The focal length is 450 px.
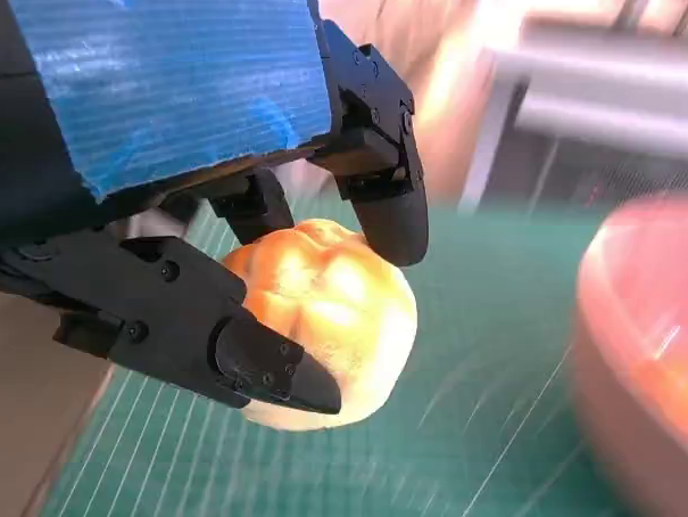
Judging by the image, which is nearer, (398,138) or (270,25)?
(270,25)

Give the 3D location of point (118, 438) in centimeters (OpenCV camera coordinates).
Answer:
(-10.8, 8.6, 21.0)

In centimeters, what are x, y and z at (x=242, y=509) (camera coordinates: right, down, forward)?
(-4.4, 10.8, 18.9)

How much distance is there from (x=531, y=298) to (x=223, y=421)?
0.221 m

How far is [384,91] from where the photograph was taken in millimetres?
125

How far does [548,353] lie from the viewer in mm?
274

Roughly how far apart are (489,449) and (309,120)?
0.668 feet

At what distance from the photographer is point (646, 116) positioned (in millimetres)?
751

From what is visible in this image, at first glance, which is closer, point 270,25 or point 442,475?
point 270,25

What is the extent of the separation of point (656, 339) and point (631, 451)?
120 mm

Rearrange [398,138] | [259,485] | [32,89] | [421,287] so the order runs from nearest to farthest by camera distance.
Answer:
[32,89] < [398,138] < [259,485] < [421,287]

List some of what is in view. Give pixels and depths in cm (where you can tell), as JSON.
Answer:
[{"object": "round bun", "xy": [333, 319]}, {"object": "bowl", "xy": [639, 366], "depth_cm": 14.8}]

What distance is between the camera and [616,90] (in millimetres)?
728

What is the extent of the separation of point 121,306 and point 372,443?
6.88 inches

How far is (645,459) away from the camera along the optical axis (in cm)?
15.2

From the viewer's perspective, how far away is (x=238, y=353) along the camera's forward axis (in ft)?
0.297

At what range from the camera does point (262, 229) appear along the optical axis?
14.2cm

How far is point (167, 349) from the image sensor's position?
8.0 centimetres
